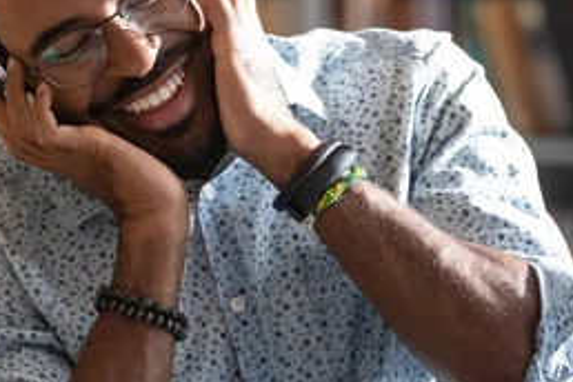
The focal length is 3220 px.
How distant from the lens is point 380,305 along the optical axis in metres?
2.71

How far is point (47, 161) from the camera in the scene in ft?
9.26

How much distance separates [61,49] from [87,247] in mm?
247

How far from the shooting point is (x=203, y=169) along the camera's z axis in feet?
9.47

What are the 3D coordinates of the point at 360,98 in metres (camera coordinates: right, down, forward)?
(0.07, -0.08, 2.95)

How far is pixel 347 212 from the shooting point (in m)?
2.71

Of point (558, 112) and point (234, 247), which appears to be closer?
point (234, 247)

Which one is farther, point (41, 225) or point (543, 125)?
point (543, 125)

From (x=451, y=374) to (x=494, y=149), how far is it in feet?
0.84

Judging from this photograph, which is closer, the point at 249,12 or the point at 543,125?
the point at 249,12

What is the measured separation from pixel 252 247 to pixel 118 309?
233 mm

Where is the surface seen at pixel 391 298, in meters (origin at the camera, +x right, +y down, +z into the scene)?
(0.09, 0.09, 2.69)

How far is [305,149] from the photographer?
2.75 m

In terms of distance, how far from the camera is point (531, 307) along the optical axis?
8.84 feet

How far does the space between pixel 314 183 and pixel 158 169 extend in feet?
0.52

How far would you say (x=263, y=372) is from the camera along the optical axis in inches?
113

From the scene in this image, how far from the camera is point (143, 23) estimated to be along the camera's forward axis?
2.73 metres

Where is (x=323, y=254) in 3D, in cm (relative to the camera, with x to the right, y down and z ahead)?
(3, 6, 292)

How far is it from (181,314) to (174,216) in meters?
0.09

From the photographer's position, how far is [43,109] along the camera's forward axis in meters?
2.77

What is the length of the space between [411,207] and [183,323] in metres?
0.25
